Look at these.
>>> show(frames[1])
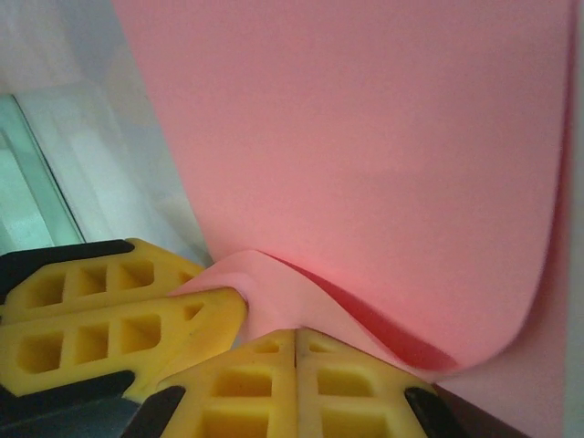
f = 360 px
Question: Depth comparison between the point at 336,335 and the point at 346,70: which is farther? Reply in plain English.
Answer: The point at 336,335 is further.

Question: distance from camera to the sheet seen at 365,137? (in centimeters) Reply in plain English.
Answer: 5.4 centimeters.

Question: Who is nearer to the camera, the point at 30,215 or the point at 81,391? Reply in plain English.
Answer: The point at 81,391 is closer.

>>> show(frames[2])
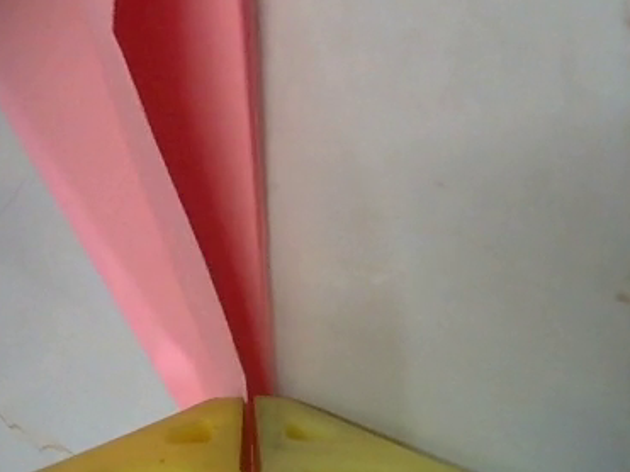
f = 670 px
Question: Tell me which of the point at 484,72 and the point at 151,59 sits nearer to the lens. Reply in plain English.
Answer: The closer one is the point at 484,72.

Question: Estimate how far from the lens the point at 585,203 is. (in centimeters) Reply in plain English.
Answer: That's 6.3 centimeters.

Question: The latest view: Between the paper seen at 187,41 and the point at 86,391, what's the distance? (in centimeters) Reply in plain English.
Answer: Somewhere around 7.7 centimeters.

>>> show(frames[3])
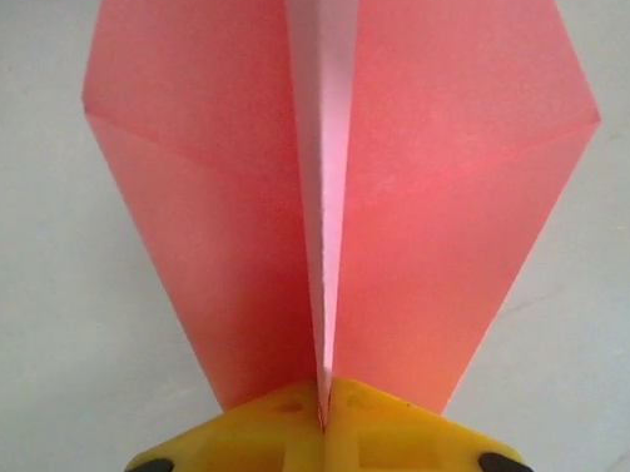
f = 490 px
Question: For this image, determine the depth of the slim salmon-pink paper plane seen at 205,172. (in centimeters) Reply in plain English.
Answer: Estimated at 10.5 centimeters.

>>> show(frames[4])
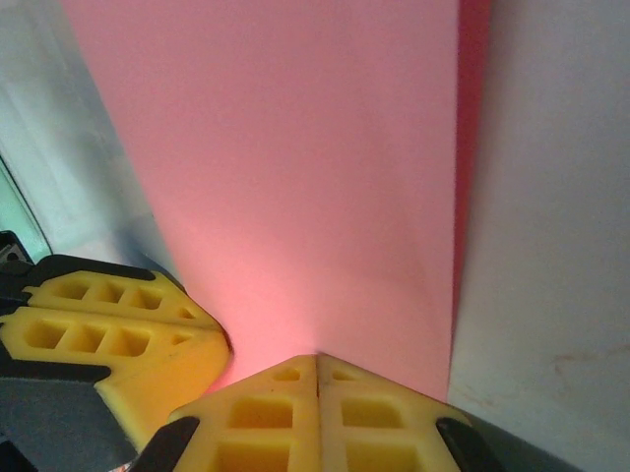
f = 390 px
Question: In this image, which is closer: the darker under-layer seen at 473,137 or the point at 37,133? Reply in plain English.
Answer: The darker under-layer seen at 473,137 is nearer.

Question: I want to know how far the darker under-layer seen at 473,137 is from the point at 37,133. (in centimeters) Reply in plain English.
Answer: Looks like 25.4 centimeters.

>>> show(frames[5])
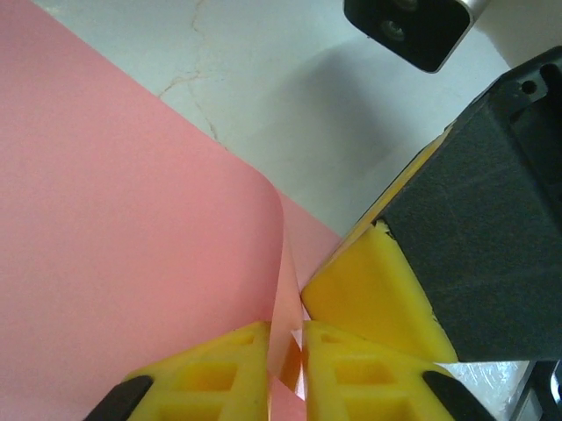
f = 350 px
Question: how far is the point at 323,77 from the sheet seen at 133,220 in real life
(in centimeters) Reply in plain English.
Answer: It comes to 9.6 centimeters.

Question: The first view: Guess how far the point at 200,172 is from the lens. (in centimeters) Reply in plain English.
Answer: It's about 10.2 centimeters away.

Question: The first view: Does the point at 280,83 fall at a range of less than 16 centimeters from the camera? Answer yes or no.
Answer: Yes

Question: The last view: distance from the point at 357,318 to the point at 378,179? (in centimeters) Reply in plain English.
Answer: Roughly 8.7 centimeters in a straight line.

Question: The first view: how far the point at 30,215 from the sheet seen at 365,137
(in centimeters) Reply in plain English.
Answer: Looks like 44.4 centimeters.

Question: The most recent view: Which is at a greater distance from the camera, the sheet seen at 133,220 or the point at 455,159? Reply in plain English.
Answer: The sheet seen at 133,220 lies farther out.

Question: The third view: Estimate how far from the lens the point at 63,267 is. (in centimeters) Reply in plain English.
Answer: Close to 11.1 centimeters.

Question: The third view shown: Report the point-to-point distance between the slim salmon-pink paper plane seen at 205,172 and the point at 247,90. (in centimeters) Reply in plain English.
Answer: My estimate is 1.9 centimeters.

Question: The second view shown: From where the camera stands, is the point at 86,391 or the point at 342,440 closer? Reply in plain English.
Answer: The point at 342,440, by the look of it.

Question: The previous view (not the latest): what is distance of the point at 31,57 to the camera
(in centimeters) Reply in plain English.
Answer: Roughly 16.6 centimeters.

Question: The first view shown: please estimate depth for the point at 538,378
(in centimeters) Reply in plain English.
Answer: I'd say 4.9 centimeters.

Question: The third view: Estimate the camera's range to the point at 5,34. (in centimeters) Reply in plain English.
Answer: The depth is 9.9 centimeters.

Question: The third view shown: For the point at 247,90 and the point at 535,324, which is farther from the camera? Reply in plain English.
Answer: the point at 535,324

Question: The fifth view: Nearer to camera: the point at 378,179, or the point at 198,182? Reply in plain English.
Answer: Going with the point at 198,182.

